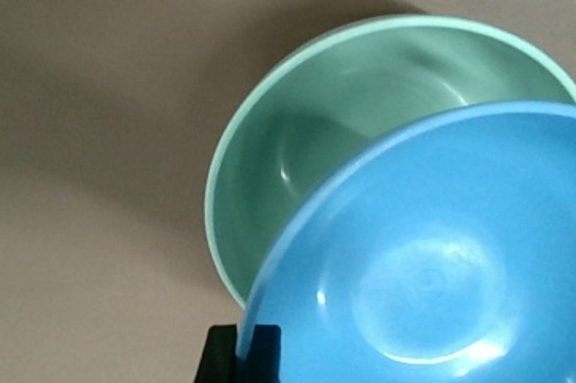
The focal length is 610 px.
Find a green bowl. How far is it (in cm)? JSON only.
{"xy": [325, 125], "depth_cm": 23.8}
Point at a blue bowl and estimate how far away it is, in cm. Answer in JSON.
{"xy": [501, 295], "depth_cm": 18.2}
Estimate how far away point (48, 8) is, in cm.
23.0
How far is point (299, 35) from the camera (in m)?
0.24
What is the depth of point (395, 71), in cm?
23.1
